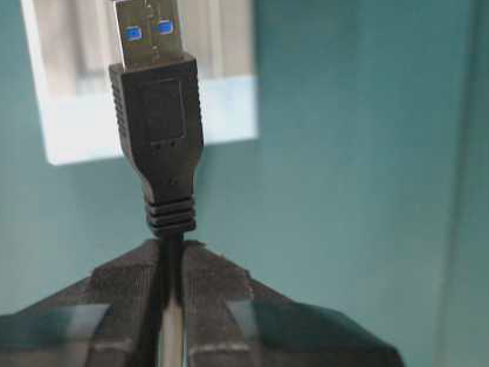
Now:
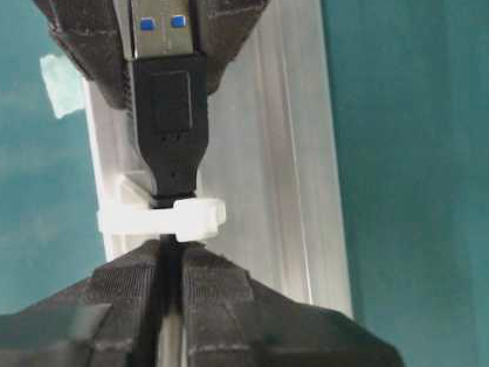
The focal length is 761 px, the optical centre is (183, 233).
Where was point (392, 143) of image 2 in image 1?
out of view
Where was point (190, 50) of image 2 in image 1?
moved
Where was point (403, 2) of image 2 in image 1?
out of view
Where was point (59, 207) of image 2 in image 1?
out of view
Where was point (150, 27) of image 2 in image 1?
moved
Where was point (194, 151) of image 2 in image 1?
moved
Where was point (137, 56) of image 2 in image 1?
moved
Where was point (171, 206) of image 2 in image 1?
moved
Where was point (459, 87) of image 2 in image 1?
out of view
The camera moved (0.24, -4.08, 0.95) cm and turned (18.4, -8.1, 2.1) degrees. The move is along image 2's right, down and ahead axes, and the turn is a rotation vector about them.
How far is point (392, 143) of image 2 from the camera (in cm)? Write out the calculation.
Match in image 1: out of view, so can't triangulate
Depth ≈ 21.8 cm
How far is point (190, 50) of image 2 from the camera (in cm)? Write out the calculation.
Match in image 1: it moved, so can't triangulate
Depth ≈ 15.7 cm
